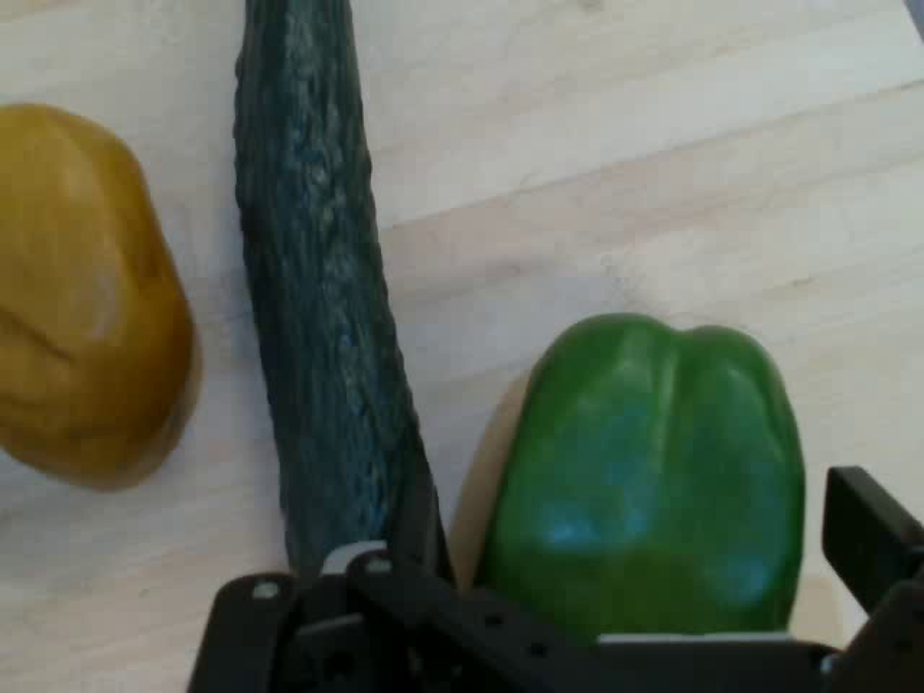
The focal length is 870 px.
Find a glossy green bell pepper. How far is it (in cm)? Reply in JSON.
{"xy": [650, 464], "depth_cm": 18.4}
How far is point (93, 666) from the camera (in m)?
0.226
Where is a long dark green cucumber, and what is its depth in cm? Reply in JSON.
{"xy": [309, 290], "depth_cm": 21.4}
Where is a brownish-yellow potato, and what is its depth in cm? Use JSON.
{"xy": [78, 290], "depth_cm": 19.1}
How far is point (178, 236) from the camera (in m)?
0.252
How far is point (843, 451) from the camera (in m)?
0.239
